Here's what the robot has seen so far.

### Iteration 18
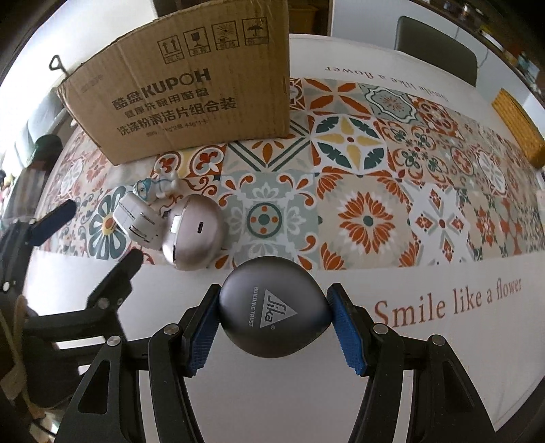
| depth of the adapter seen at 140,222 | 135 millimetres |
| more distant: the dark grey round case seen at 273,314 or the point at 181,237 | the point at 181,237 |
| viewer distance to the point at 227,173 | 197 millimetres |
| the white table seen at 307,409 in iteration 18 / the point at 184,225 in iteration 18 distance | 173 millimetres |
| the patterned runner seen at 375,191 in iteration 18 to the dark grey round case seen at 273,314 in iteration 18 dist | 153 millimetres |

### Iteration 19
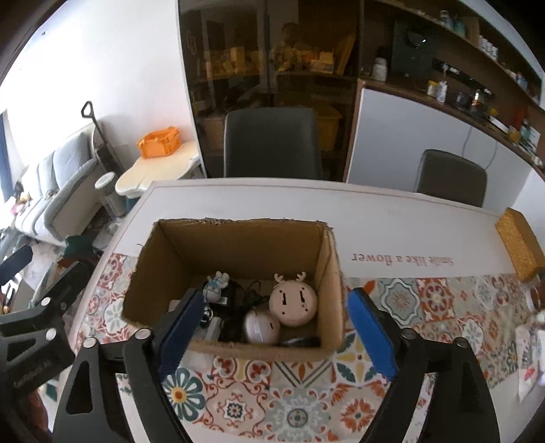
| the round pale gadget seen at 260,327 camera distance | 265 millimetres |
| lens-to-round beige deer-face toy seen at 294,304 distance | 290 millimetres |
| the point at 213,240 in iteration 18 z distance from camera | 148 millimetres |
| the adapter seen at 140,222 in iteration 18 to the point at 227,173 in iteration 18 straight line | 97 millimetres |
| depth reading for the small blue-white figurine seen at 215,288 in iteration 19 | 288 millimetres |
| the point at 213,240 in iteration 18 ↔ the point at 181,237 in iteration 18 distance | 24 millimetres |
